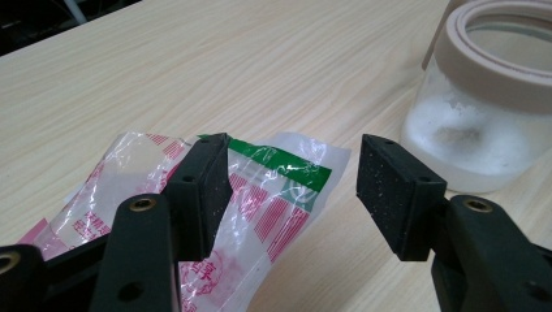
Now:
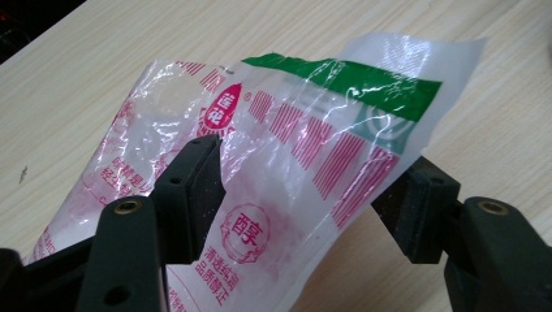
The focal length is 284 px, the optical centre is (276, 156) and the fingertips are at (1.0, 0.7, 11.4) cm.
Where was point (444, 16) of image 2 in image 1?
[341, 112]
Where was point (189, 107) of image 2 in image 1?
[153, 170]
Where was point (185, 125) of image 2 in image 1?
[149, 185]
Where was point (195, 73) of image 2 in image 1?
[160, 143]
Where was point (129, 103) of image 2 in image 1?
[103, 165]
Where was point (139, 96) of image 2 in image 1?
[112, 160]
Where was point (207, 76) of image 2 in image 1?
[169, 146]
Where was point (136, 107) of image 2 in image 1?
[108, 168]
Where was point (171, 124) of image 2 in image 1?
[137, 184]
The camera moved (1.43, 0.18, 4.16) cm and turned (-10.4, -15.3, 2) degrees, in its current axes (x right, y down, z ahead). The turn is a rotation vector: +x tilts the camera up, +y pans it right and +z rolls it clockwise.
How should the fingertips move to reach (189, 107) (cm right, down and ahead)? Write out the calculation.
In image 1: (153, 170)
Lens distortion: small
Without the rotation = (153, 170) rotated by (10.4, 15.3, -2) degrees = (235, 122)
Disparity in x = 235 - 189 = 46 px
Pixels from centre = 235 - 276 = -41 px
Depth = (focal length * move right - pixels from centre * move ahead) / disparity = (284 * 1.43 - (-41) * 4.16) / 46 = (406.12 - (-170.56)) / 46 = 576.68 / 46 = 12.5 cm
Right of the camera = (x - centre x) * depth / focal length = (189 - 276) * 12.5 / 284 = -3.8 cm
Down from the camera = (y - centre y) * depth / focal length = (107 - 156) * 12.5 / 284 = -2.2 cm
Offset = (right, down, depth) - fingertips = (-3.8, -2.2, 12.5) - (1.0, 0.7, 11.4) = (-4.8, -2.9, 1.1) cm
Between the fingers? no
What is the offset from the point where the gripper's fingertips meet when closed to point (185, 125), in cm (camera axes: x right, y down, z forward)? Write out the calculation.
In image 1: (149, 185)
Lens distortion: small
Without the rotation = (149, 185) rotated by (10.4, 15.3, -2) degrees = (233, 136)
Disparity in x = 233 - 185 = 48 px
Pixels from centre = 233 - 276 = -43 px
Depth = (focal length * move right - pixels from centre * move ahead) / disparity = (284 * 1.43 - (-43) * 4.16) / 48 = (406.12 - (-178.88)) / 48 = 585 / 48 = 12.2 cm
Right of the camera = (x - centre x) * depth / focal length = (185 - 276) * 12.2 / 284 = -3.9 cm
Down from the camera = (y - centre y) * depth / focal length = (125 - 156) * 12.2 / 284 = -1.3 cm
Offset = (right, down, depth) - fingertips = (-3.9, -1.3, 12.2) - (1.0, 0.7, 11.4) = (-4.9, -2.0, 0.8) cm
Between the fingers? maybe
